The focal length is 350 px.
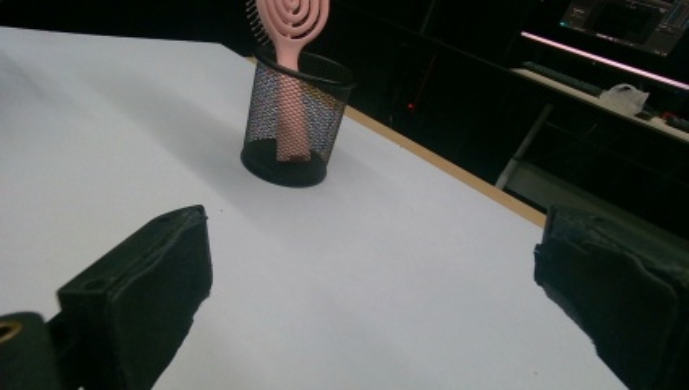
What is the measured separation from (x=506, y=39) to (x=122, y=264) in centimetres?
162.3

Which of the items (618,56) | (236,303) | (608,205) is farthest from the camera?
(608,205)

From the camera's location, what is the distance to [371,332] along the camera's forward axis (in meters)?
0.207

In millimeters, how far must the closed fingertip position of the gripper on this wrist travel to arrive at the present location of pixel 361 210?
203

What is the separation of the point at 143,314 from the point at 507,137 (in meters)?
1.757

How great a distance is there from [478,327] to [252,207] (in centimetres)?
18.3

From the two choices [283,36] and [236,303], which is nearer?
[236,303]

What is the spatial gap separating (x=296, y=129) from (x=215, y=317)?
0.157 metres

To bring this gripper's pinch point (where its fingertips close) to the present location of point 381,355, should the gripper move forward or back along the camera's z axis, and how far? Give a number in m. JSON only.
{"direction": "forward", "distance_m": 0.084}

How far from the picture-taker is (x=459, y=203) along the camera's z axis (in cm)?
38.4

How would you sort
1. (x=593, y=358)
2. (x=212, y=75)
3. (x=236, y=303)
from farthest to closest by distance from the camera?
(x=212, y=75), (x=593, y=358), (x=236, y=303)

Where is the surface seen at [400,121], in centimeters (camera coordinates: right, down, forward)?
(32.5, -42.2, 201.9)

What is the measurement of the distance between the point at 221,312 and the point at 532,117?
5.401ft

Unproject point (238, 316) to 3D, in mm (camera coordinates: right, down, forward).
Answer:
(-57, 65, 190)

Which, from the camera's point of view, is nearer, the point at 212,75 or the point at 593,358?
the point at 593,358

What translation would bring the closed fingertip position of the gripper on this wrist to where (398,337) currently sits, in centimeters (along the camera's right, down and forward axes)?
(2.4, 7.8, 9.7)

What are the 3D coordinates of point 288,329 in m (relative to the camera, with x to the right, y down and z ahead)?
(-0.030, 0.073, 0.193)

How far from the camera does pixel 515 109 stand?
1561 mm

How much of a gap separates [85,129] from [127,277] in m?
0.306

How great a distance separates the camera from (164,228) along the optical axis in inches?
2.90

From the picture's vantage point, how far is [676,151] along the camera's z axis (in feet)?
2.830

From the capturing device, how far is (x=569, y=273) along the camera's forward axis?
79 millimetres

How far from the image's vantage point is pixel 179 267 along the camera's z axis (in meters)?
0.072

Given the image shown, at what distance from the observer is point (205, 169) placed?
0.297 m

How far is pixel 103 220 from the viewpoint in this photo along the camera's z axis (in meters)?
0.219

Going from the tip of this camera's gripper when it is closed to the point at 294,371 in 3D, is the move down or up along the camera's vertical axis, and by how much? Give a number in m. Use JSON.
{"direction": "down", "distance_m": 0.080}

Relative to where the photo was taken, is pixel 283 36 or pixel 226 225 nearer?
pixel 226 225
